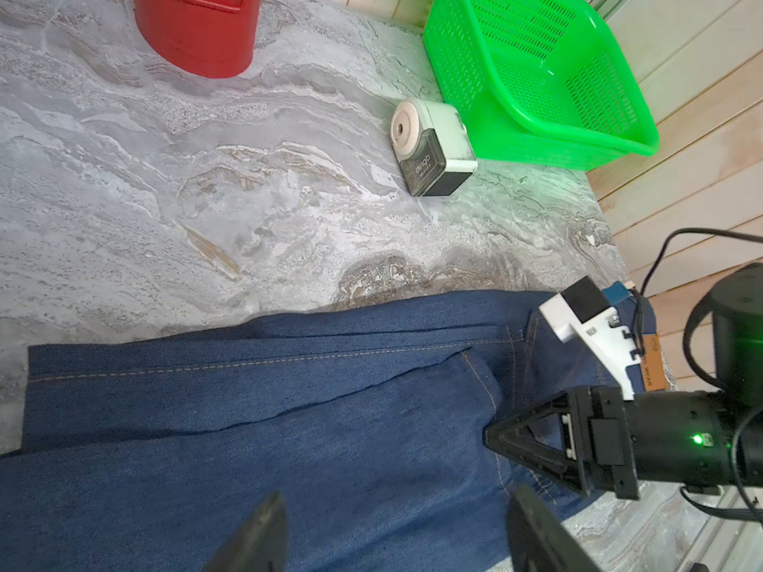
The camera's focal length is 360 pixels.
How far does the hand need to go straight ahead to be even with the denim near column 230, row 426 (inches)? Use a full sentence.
Along the tool axis, the denim near column 230, row 426 sits beyond the tool tip by 4.2 inches.
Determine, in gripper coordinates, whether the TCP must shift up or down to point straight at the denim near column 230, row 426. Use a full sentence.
To aim directly at the denim near column 230, row 426, the end effector must shift, in its own frame, down.
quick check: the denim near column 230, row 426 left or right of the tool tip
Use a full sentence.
With respect to the fingers, the denim near column 230, row 426 is located on the left.
